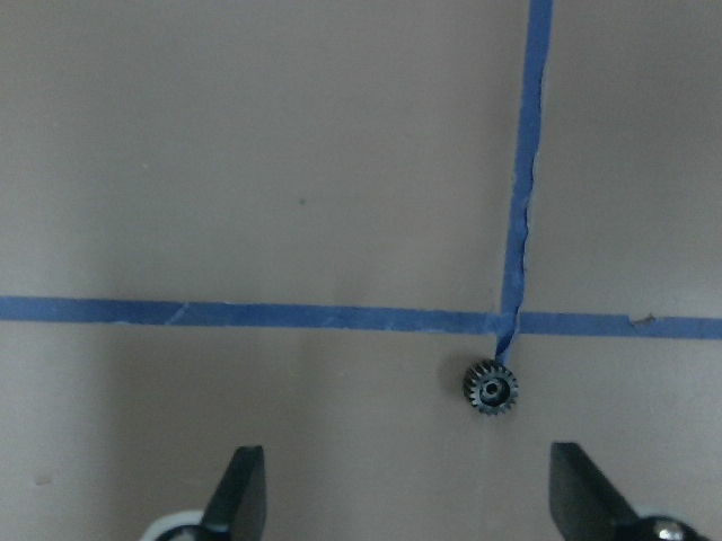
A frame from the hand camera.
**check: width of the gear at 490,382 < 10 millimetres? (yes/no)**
no

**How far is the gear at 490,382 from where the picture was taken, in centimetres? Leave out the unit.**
22.1

